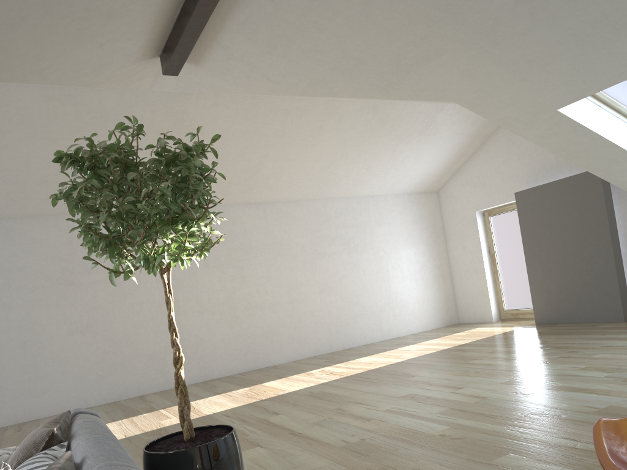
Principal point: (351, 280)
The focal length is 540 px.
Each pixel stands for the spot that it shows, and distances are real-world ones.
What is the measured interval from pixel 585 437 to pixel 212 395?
16.3 feet

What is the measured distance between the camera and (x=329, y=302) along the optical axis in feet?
32.1

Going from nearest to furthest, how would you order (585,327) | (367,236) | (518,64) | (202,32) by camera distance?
(518,64) → (202,32) → (585,327) → (367,236)

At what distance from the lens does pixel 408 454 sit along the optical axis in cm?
349

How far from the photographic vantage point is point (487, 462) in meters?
3.14

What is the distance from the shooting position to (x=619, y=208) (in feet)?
26.0

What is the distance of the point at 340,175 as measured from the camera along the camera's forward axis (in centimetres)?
936

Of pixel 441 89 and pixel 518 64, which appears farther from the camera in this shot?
pixel 441 89

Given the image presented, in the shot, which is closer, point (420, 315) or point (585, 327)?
point (585, 327)

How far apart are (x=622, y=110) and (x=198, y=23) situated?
426cm

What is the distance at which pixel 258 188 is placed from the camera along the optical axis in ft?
29.0

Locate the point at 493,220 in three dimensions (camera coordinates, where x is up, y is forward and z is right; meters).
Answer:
(1.15, 10.36, 2.71)

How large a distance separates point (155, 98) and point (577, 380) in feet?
17.9

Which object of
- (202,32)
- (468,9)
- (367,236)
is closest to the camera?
(468,9)

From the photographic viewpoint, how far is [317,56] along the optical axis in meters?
5.01

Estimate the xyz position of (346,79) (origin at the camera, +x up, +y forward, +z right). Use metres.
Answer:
(1.96, 5.30, -0.05)

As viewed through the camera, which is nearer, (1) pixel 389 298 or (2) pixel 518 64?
(2) pixel 518 64

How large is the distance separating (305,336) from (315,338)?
19 centimetres

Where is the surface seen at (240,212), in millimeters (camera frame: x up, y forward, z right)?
(1128, 9089, -1853)

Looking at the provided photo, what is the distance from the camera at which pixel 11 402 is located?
285 inches

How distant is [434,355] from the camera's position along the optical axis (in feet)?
24.6

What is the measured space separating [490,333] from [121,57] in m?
6.56

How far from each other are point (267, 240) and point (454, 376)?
465 cm
